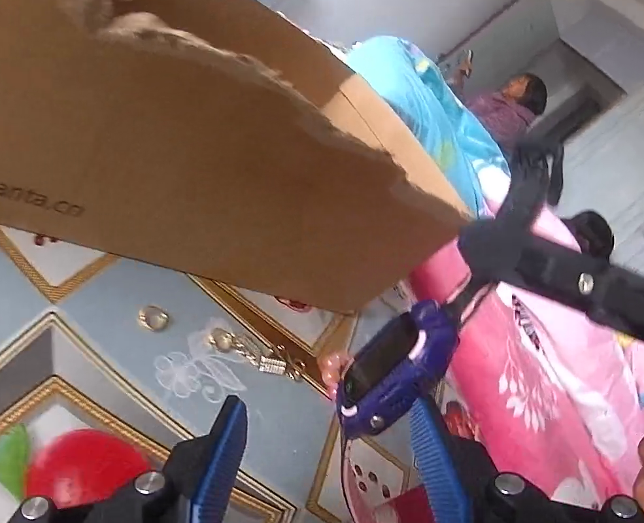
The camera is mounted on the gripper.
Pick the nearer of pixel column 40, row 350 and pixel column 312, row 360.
pixel column 40, row 350
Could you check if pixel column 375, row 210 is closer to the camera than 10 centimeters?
No
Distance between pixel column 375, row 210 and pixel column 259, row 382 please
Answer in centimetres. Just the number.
10.3
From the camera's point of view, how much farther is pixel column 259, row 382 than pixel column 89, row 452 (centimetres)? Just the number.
7.5
